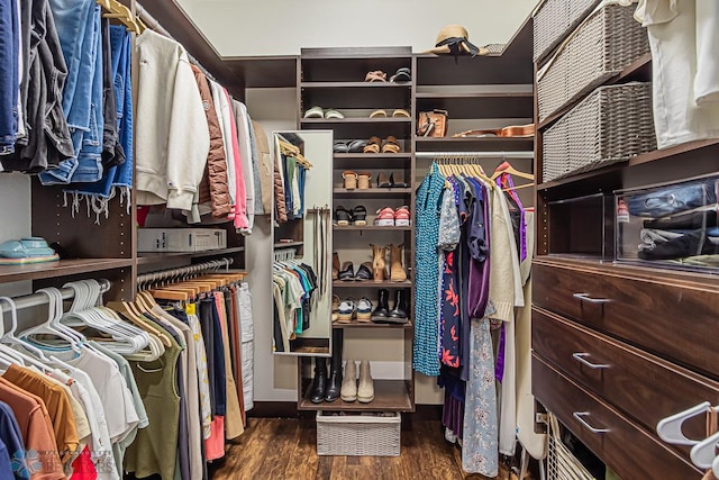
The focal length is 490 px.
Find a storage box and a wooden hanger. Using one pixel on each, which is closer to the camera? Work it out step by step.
Storage box: at (600, 130), depth ≈ 151.9 cm
Wooden hanger: at (510, 171), depth ≈ 243.7 cm
Depths: 151.9 < 243.7
Answer: storage box
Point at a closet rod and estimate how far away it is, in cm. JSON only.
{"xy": [475, 154], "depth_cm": 257.6}
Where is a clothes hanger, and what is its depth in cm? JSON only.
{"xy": [676, 422], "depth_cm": 113.0}
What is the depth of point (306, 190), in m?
2.615
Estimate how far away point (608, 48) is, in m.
1.522
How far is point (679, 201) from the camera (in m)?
1.392
